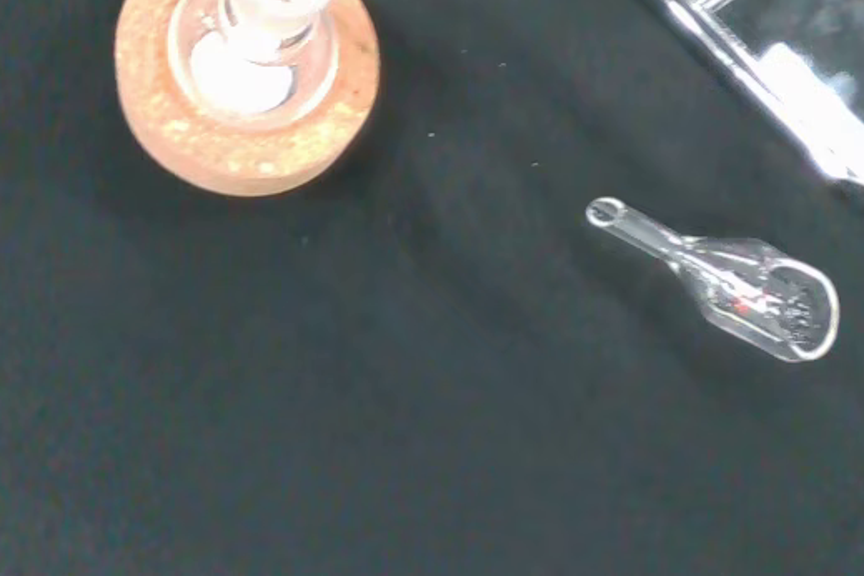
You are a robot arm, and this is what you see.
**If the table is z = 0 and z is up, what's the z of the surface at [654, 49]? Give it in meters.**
0.000

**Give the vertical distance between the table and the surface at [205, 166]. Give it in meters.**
0.030

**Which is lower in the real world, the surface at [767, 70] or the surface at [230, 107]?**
surface at [767, 70]

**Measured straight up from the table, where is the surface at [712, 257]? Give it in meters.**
0.017

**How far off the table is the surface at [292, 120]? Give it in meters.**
0.033

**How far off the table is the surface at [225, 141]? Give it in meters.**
0.032

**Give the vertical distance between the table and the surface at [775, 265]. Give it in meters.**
0.023

